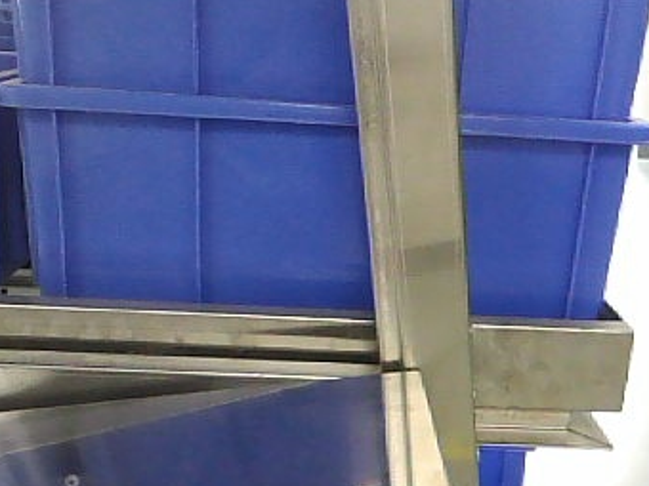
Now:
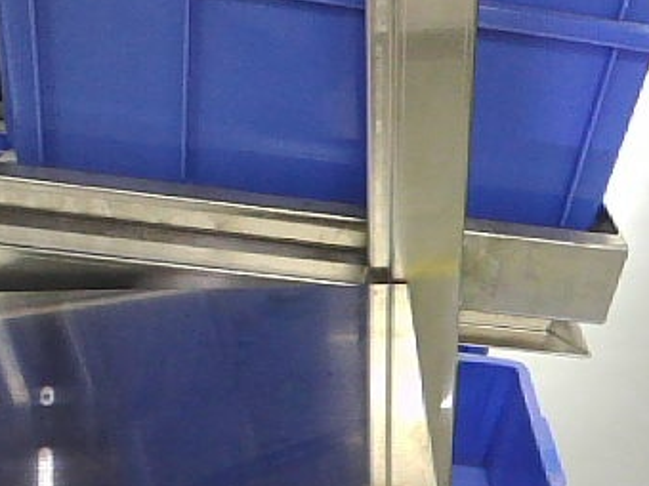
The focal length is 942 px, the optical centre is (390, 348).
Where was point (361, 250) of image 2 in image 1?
[373, 352]
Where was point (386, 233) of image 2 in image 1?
[394, 325]
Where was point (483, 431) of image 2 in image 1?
out of view
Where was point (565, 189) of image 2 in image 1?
[566, 283]
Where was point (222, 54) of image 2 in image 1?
[230, 180]
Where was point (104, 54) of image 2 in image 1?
[122, 190]
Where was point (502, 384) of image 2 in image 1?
out of view
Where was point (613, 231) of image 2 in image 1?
[617, 319]
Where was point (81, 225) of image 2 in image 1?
[102, 347]
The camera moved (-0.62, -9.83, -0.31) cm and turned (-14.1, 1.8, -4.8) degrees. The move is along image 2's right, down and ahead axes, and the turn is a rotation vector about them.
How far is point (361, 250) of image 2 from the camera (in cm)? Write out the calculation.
In image 1: (373, 352)
Lens distortion: small
Corrected for the turn = (373, 352) rotated by (14.1, -1.8, 4.8) degrees = (352, 113)
Parallax in y = 113 - 250 = -137 px
Pixels from centre = 113 - 348 = -235 px
Depth = (focal length * move down - pixels from centre * move ahead) / parallax = (942 * (-9.83) - (-235) * (-0.31)) / (-137) = (-9259.86 - 72.85) / (-137) = -9332.71 / (-137) = 68.1 cm
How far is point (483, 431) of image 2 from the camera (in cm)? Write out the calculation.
In image 1: out of view, so can't triangulate
Estimated depth: about 133.8 cm
